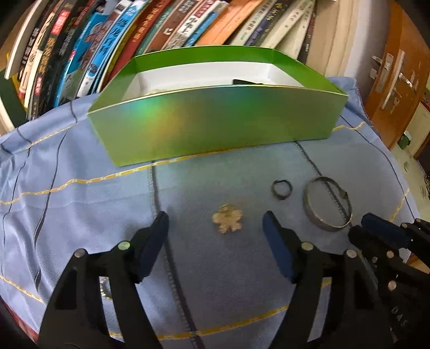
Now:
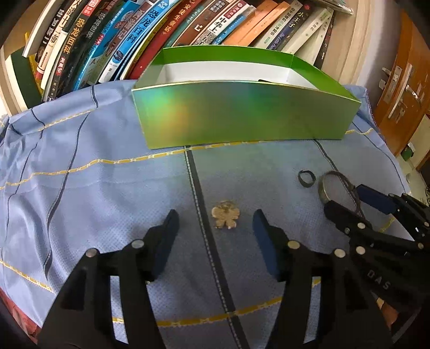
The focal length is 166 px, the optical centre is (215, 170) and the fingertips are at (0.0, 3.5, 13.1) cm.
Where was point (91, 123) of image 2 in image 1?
[69, 140]
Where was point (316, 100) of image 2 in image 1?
[299, 98]
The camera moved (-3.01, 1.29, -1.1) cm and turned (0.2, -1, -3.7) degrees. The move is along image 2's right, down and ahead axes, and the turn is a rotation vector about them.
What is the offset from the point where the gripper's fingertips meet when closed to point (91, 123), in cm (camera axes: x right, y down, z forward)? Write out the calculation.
Same point in image 1: (69, 140)
Lens distortion: too large to triangulate
Depth ≈ 19.6 cm
Right of the camera ≈ -19.1 cm
Down from the camera ≈ -7.3 cm
From the fingertips = (right, down, depth) - fingertips = (-19.1, -7.3, 19.6) - (0.0, 3.5, 13.1) = (-19.1, -10.8, 6.5) cm
Would the fingertips close on that exact spot? no
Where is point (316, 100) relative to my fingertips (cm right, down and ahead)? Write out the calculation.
Same point in image 1: (299, 98)
Lens distortion: too large to triangulate
Depth ≈ 13.9 cm
Right of the camera ≈ 10.6 cm
Down from the camera ≈ -7.4 cm
From the fingertips = (right, down, depth) - fingertips = (10.6, -7.4, 13.9) - (0.0, 3.5, 13.1) = (10.6, -10.9, 0.8) cm
Would the fingertips close on that exact spot? no
